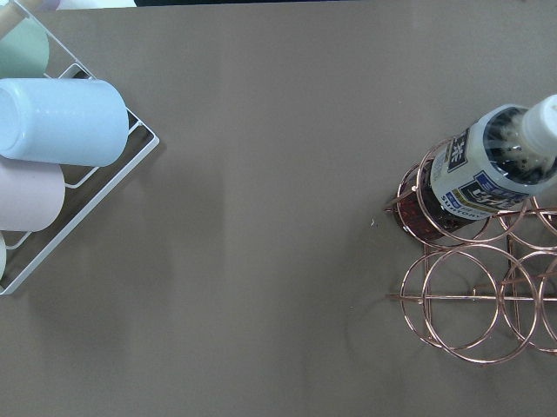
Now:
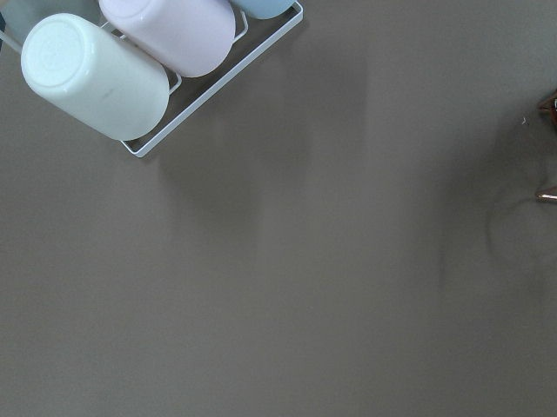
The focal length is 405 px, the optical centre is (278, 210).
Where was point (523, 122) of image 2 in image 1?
[372, 223]
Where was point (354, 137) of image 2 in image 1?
[214, 253]
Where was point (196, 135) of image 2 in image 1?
[63, 265]
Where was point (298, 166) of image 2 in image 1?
[162, 287]
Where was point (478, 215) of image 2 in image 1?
[335, 320]
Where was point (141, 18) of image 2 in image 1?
out of view
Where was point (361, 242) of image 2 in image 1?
[226, 358]
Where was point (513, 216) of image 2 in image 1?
[368, 317]
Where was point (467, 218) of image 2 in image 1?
[326, 323]
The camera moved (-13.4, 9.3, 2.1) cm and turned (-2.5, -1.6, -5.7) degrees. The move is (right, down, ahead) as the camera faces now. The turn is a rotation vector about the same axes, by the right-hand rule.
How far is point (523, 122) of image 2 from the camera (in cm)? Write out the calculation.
In image 1: (372, 223)
Lens distortion: small
Corrected for the turn = (372, 223) rotated by (2.5, 1.6, 5.7) degrees = (383, 215)
Shift in x = 383 - 523 = -140 px
Pixels from centre = 383 - 278 = 105 px
Depth = (focal length * move right - pixels from centre * move ahead) / shift = (405 * (-13.4) - 105 * 2.1) / (-140) = (-5427 - 220.5) / (-140) = -5647.5 / (-140) = 40.3 cm
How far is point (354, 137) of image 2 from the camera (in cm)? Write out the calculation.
In image 1: (214, 253)
Lens distortion: small
Corrected for the turn = (214, 253) rotated by (2.5, 1.6, 5.7) degrees = (223, 229)
Shift in x = 223 - 354 = -131 px
Pixels from centre = 223 - 278 = -55 px
Depth = (focal length * move right - pixels from centre * move ahead) / shift = (405 * (-13.4) - (-55) * 2.1) / (-131) = (-5427 - (-115.5)) / (-131) = -5311.5 / (-131) = 40.5 cm
